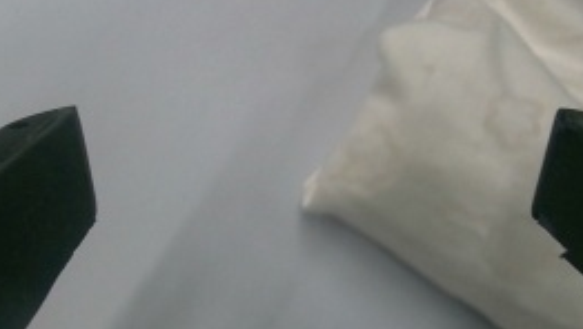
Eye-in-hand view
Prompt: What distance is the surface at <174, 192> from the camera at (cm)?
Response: approx. 14.4 cm

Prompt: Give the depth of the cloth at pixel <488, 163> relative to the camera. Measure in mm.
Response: approx. 106 mm

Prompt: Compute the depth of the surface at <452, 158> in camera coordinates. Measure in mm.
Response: approx. 122 mm

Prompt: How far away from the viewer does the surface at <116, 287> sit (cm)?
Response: approx. 13.0 cm

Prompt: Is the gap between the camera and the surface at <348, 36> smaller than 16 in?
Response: yes

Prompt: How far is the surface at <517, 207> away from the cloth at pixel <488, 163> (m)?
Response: approx. 0.011 m

